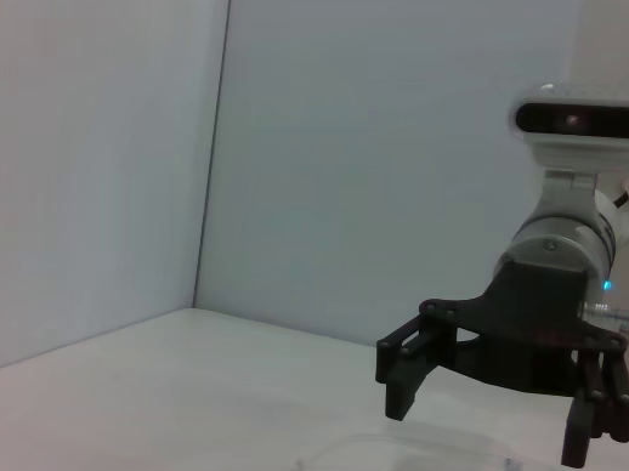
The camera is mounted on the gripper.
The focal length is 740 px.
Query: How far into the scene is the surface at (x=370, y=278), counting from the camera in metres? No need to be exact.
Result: 0.86
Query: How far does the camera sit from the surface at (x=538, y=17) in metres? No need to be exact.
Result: 0.79
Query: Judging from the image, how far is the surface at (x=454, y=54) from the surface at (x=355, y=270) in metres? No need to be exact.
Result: 0.26
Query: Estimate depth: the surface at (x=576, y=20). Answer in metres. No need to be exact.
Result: 0.79
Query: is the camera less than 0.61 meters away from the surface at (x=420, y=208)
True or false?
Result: false
